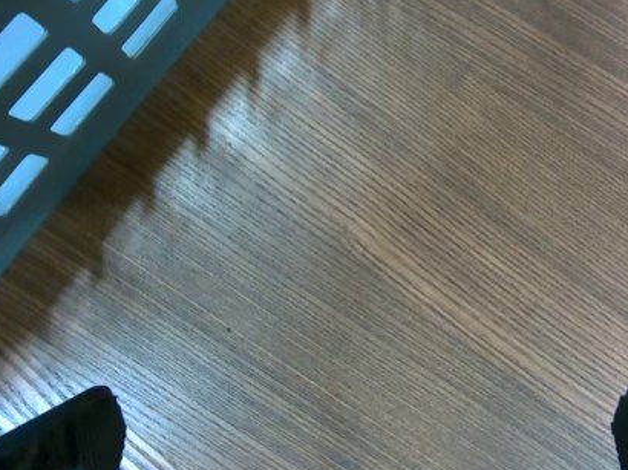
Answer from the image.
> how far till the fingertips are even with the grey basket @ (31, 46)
7.7 cm from the fingertips.
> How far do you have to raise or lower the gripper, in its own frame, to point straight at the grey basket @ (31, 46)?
It's 6.0 cm up.
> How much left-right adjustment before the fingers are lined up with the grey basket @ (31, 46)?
Roughly 9.5 cm to the left.
